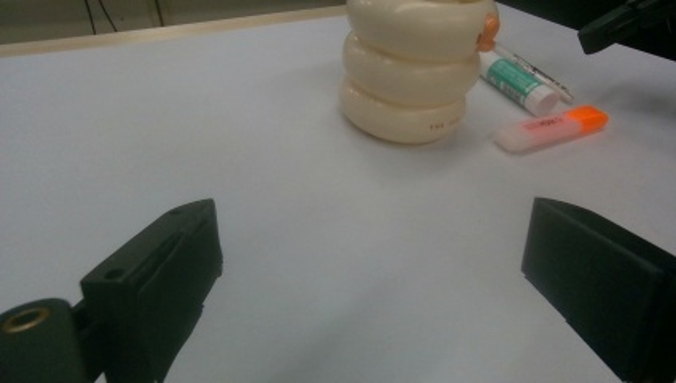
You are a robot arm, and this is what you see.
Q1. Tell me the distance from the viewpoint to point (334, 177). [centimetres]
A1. I'd say 23.2cm.

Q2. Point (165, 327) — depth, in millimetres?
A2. Looks like 64mm.

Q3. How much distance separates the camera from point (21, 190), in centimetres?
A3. Estimated at 20.1cm.

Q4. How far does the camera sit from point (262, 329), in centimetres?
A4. Depth: 15.5cm.

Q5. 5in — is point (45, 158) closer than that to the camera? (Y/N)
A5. N

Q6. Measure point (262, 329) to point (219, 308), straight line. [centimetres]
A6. Just about 2.3cm.

